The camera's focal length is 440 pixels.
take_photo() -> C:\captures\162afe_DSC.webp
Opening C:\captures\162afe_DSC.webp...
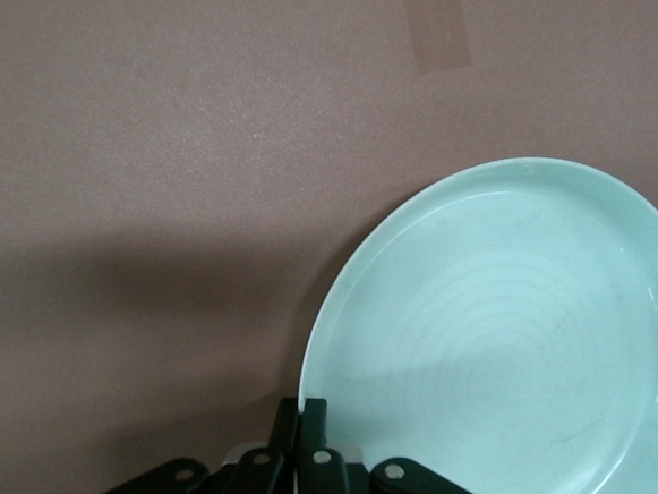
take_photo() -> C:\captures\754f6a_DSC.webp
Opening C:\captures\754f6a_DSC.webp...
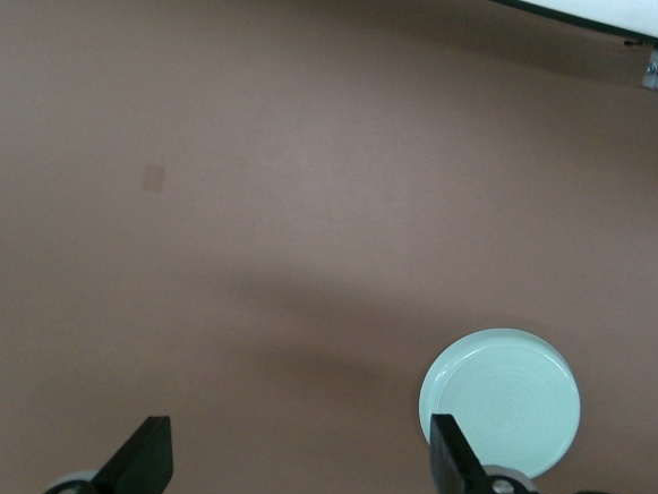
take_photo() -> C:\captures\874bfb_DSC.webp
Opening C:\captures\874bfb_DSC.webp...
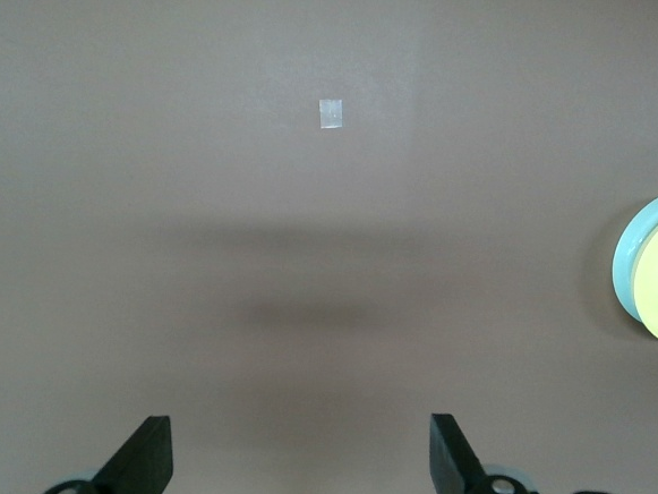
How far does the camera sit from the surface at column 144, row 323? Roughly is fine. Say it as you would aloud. Five hundred thirty-four millimetres
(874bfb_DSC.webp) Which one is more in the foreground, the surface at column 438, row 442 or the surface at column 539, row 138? The surface at column 438, row 442
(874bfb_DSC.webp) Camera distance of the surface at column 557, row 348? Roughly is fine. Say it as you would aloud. Five hundred fifty-one millimetres
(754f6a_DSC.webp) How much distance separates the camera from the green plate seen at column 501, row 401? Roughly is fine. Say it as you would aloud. Four hundred sixty-seven millimetres
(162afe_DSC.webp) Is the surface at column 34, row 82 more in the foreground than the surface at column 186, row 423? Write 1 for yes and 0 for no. 1
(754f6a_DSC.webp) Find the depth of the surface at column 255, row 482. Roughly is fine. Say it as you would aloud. Five hundred seven millimetres
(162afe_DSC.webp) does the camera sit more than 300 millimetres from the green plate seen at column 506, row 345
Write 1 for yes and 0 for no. 0
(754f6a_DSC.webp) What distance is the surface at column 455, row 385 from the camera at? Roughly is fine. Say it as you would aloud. Four hundred seventy-four millimetres
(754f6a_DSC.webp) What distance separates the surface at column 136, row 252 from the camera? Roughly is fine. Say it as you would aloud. Four hundred ninety-five millimetres
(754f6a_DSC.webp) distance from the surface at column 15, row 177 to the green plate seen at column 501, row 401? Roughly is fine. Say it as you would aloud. Five hundred ninety-five millimetres
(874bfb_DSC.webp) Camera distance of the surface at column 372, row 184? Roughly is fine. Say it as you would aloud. Five hundred two millimetres
